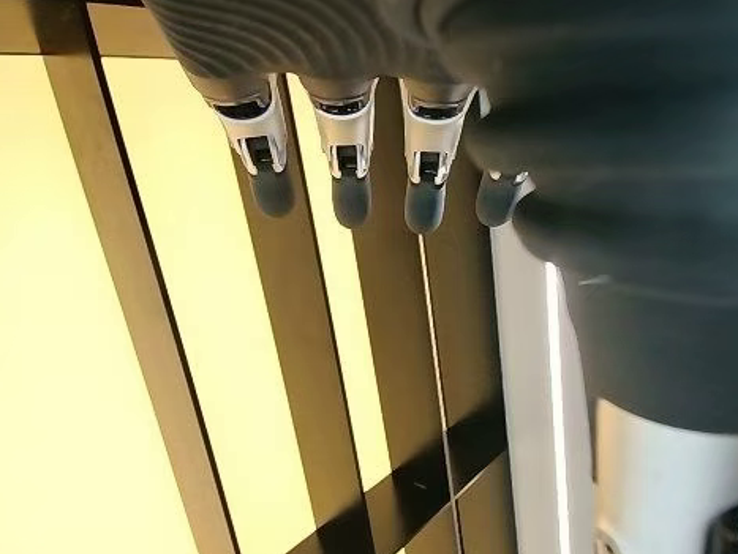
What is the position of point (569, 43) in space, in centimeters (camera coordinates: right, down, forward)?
(2.0, -2.3, 5.3)

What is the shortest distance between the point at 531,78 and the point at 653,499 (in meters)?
0.063

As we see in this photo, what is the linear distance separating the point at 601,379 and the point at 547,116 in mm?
37

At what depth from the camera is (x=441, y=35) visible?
0.064 meters

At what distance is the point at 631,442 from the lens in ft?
0.233

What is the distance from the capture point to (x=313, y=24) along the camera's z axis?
0.257ft

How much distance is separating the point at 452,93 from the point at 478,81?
7.8cm

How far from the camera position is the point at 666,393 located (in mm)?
65

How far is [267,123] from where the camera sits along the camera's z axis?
138 mm

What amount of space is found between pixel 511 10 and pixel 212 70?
60 millimetres

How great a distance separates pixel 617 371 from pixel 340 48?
0.210 ft

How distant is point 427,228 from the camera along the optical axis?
19.3cm

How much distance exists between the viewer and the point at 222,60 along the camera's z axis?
9.1 cm

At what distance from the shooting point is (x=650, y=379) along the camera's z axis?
65mm

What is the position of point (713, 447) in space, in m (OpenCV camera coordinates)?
(0.046, 0.023, 0.066)

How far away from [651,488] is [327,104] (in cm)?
12.1

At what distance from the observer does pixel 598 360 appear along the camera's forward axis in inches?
2.72

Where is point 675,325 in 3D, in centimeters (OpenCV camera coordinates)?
(3.7, 0.6, 6.1)
